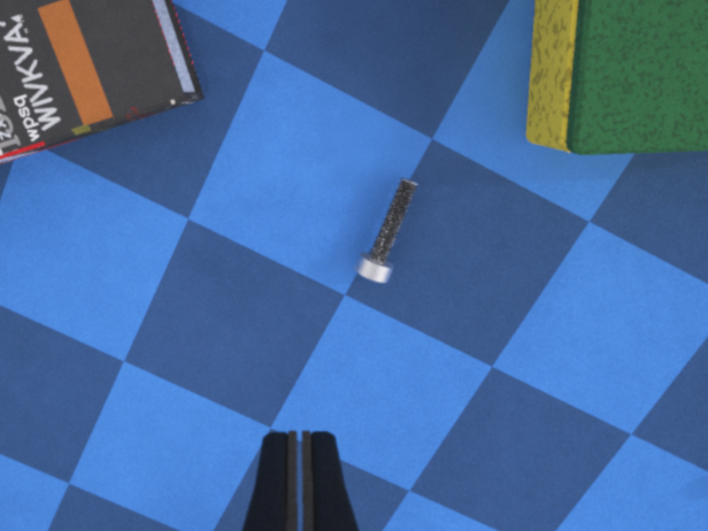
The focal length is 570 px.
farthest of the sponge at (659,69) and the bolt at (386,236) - The bolt.
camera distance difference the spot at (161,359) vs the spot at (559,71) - 42 mm.
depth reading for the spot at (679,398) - 208 mm.
